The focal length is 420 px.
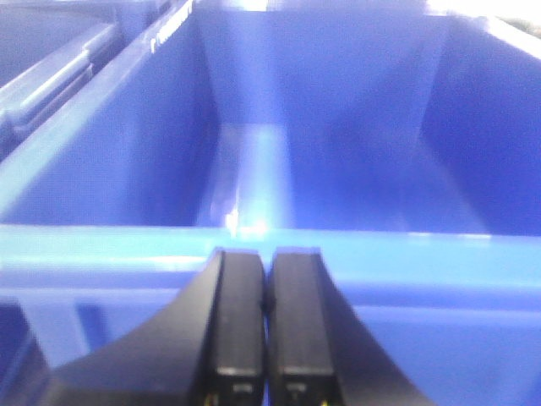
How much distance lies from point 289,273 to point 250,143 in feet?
1.55

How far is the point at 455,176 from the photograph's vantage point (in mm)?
477

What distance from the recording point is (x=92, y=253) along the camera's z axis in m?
0.13

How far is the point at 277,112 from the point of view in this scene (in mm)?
586

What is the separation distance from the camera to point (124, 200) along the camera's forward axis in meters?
0.27

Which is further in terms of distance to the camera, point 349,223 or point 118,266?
point 349,223

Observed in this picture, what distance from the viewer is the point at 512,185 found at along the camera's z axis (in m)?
0.37

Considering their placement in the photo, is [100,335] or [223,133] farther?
[223,133]

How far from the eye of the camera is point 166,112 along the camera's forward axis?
37.6 centimetres

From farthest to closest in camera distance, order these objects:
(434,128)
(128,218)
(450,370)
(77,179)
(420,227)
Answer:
1. (434,128)
2. (420,227)
3. (128,218)
4. (77,179)
5. (450,370)

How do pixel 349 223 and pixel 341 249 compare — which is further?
pixel 349 223

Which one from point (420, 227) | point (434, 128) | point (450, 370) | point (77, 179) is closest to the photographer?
point (450, 370)

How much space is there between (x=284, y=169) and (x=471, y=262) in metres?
0.38

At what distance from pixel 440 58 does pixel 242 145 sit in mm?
279

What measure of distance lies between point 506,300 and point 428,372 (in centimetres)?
7.5

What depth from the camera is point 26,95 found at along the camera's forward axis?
25.8cm

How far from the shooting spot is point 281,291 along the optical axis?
0.320 ft

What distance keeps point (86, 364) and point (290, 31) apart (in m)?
0.52

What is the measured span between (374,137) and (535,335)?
44.1cm

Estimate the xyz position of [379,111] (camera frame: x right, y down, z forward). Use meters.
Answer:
(0.165, -0.102, 0.578)

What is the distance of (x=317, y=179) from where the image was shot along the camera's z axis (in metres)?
0.49

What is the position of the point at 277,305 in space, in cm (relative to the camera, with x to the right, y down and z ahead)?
(0.4, 2.6, 9.1)

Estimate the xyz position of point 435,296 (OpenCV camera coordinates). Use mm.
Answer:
(53, 34, 126)
